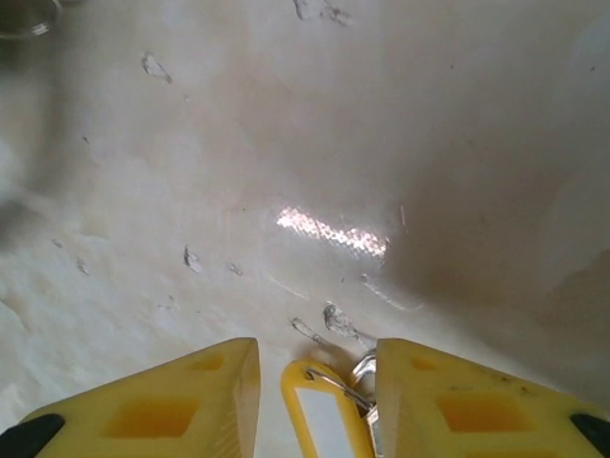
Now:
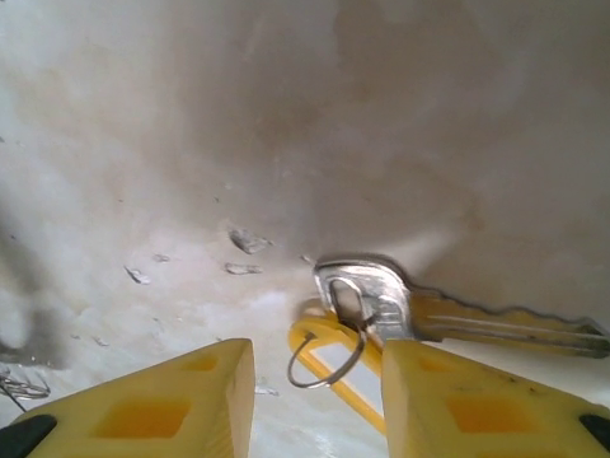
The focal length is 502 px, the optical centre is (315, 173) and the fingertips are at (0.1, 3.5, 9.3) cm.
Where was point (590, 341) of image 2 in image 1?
out of view
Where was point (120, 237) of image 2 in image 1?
[207, 225]
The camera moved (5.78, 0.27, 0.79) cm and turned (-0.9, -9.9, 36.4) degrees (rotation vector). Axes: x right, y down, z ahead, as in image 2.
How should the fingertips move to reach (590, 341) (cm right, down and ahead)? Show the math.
In image 1: out of view, so can't triangulate
Depth by eye ≈ 8.2 cm
Right of the camera = (x − centre x) × depth ÷ focal length = (590 − 315) × 8.2 ÷ 502 = 4.5 cm
Down from the camera = (y − centre y) × depth ÷ focal length = (341 − 173) × 8.2 ÷ 502 = 2.7 cm
From the fingertips = (right, down, depth) − fingertips = (4.5, 2.7, 8.2) − (0.1, 3.5, 9.3) = (4.4, -0.8, -1.1) cm
Between the fingers? maybe
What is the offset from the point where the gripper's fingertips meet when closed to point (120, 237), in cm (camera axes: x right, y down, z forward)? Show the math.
In image 1: (207, 225)
Lens distortion: small
Corrected for the turn = (207, 225) rotated by (0.9, 9.9, -36.4) degrees = (338, 243)
Parallax in x = 338 − 120 = 218 px
Pixels from centre = 338 − 315 = 23 px
Depth = (focal length × move right − pixels from centre × move ahead) ÷ parallax = (502 × 5.78 − 23 × 0.79) ÷ 218 = (2901.56 − 18.17) ÷ 218 = 2883.39 ÷ 218 = 13.2 cm
Right of the camera = (x − centre x) × depth ÷ focal length = (120 − 315) × 13.2 ÷ 502 = -5.1 cm
Down from the camera = (y − centre y) × depth ÷ focal length = (237 − 173) × 13.2 ÷ 502 = 1.7 cm
From the fingertips = (right, down, depth) − fingertips = (-5.1, 1.7, 13.2) − (0.1, 3.5, 9.3) = (-5.2, -1.8, 3.9) cm
Between the fingers? no
